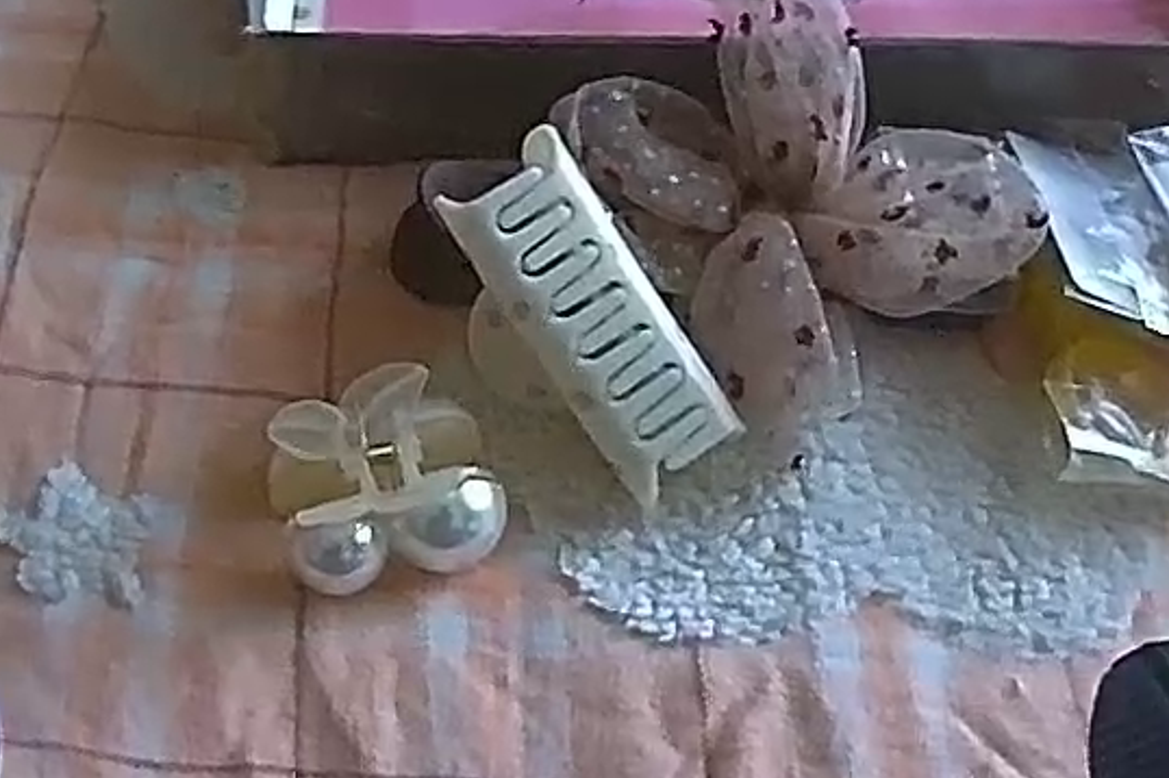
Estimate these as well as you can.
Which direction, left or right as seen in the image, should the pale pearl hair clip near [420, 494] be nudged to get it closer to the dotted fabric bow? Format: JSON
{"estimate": "right"}
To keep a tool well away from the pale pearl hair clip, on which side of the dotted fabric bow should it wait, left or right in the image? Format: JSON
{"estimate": "right"}
